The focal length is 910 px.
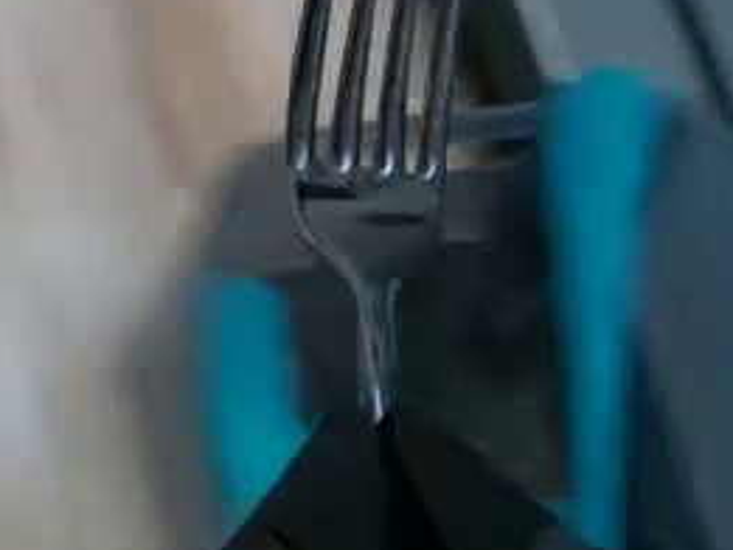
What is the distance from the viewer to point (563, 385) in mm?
209

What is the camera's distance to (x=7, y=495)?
195 mm

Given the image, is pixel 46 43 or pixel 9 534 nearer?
pixel 9 534

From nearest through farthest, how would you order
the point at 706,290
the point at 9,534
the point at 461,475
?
the point at 461,475, the point at 9,534, the point at 706,290

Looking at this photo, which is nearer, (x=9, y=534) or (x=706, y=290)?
(x=9, y=534)

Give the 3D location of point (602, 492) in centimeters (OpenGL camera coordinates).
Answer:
(5.3, -5.0, -21.3)

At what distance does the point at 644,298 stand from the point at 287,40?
0.125 meters

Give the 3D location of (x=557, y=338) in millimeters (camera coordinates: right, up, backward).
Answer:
(42, -14, -208)

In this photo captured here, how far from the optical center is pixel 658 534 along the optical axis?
0.224 metres

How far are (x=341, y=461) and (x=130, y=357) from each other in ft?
0.460

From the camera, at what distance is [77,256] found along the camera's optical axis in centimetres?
21.8

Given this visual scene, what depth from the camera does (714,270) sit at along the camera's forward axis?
0.711ft

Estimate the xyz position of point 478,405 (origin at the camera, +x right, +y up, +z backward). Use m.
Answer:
(0.026, -0.031, -0.223)

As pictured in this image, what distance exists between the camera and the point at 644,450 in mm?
218

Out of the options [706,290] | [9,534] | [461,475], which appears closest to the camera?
[461,475]

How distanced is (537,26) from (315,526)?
244mm

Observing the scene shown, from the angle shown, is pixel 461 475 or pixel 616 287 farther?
pixel 616 287

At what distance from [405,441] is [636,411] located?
13.3 centimetres

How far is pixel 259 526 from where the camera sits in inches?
2.94

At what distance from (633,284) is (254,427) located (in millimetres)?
90

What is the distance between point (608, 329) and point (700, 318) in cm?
2.7

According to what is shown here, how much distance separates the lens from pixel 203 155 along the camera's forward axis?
9.56 inches

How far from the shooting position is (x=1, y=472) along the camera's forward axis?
19.6 centimetres
